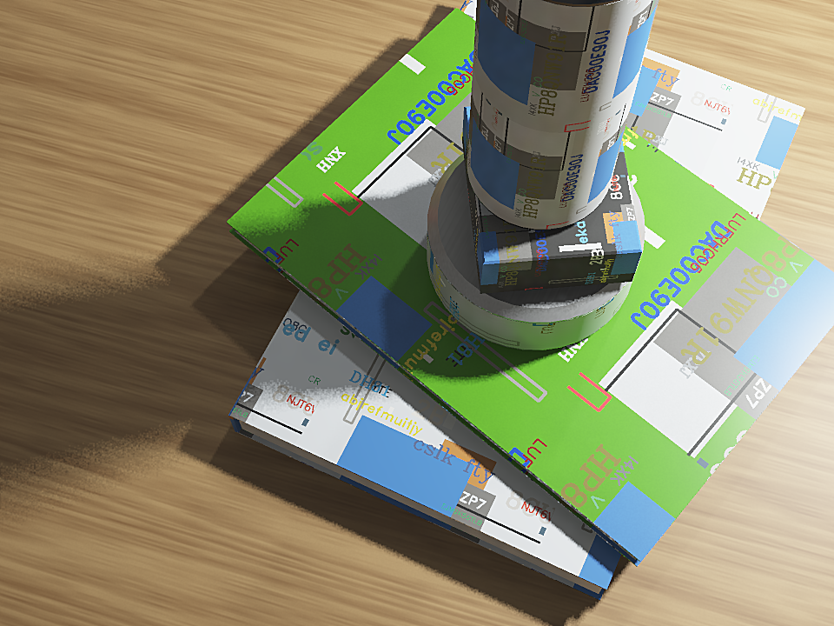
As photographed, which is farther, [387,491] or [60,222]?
[60,222]

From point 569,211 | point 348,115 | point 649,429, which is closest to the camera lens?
point 569,211

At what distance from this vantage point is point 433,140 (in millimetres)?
540

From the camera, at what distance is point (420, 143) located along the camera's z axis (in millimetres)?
539

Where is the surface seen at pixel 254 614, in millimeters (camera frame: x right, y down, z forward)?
(-63, 117, 485)

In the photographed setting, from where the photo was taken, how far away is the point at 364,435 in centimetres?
49.3

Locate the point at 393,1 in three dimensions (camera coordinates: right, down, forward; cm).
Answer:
(-1.2, -15.2, 60.8)

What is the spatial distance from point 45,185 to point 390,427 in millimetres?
201

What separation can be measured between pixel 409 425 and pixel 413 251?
0.073 m

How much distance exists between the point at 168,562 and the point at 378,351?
0.386 ft

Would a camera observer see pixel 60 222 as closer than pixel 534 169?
No

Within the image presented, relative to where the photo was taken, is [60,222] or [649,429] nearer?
[649,429]

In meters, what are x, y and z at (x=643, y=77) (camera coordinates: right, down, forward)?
(0.102, -0.106, 0.564)

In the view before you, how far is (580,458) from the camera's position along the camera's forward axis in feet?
1.573

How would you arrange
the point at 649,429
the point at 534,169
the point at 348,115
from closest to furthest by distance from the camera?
1. the point at 534,169
2. the point at 649,429
3. the point at 348,115

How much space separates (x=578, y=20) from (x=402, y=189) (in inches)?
7.83

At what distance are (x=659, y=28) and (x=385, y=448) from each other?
0.254 m

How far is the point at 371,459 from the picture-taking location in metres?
0.489

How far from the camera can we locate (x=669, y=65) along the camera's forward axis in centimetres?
56.6

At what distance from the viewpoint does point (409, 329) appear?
0.503 m

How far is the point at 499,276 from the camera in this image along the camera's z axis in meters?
0.457

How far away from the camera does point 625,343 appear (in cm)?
49.9

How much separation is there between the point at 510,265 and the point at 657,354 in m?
0.085
